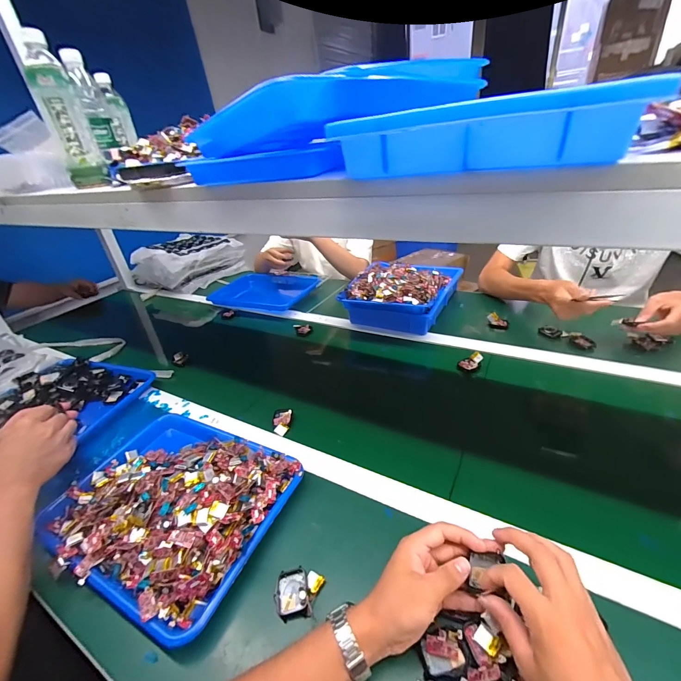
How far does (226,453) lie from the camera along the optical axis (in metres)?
0.521

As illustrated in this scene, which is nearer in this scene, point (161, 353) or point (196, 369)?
point (196, 369)

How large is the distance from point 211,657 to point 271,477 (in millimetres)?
196

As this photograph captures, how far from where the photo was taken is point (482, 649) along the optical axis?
1.076 feet

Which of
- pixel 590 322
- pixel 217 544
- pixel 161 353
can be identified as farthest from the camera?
pixel 161 353

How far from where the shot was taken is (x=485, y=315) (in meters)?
0.884

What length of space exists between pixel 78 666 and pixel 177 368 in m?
0.518

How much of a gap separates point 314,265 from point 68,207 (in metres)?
0.851

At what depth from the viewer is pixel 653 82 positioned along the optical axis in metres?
0.188

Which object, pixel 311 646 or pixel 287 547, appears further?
pixel 287 547

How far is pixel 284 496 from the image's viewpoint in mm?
470

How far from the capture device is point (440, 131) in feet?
0.784

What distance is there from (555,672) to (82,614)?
1.646ft

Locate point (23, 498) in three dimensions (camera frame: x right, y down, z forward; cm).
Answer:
(-40.7, 20.3, 43.2)

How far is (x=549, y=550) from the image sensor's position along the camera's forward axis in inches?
12.00

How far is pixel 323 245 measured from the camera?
3.702 ft

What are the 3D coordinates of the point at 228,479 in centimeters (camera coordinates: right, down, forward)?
(-16.3, 20.3, 49.0)

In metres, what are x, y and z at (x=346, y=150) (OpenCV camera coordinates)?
(0.005, -0.158, 0.278)

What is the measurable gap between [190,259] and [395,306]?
2.664ft

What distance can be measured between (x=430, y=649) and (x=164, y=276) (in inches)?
49.59

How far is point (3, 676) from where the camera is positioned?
1.139ft

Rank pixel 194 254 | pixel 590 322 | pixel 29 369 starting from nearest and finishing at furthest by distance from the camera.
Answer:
pixel 29 369, pixel 590 322, pixel 194 254

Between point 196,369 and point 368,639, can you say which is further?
point 196,369
